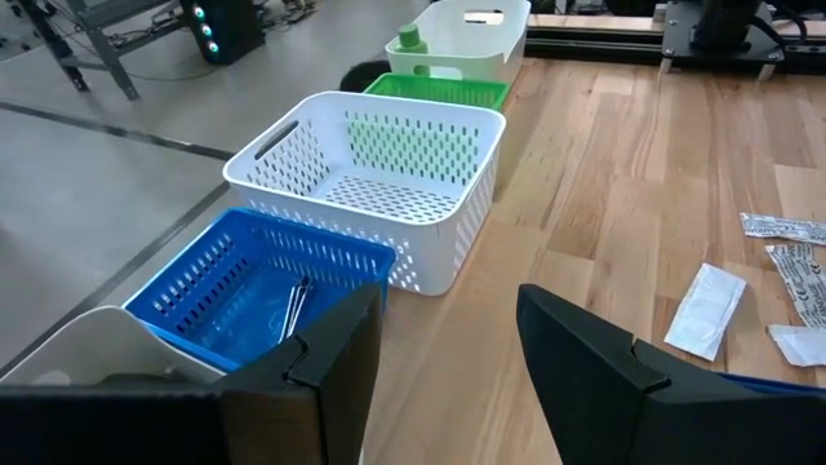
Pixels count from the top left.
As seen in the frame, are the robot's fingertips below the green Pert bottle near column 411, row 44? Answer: yes
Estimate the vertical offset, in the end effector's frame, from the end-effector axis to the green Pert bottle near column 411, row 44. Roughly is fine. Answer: 10 centimetres up
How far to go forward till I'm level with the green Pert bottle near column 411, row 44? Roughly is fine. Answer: 42 centimetres
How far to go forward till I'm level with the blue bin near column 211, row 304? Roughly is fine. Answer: 19 centimetres
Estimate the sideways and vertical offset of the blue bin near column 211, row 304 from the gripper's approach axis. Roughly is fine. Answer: 17 centimetres to the left, then 10 centimetres down
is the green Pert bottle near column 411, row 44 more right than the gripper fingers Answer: no
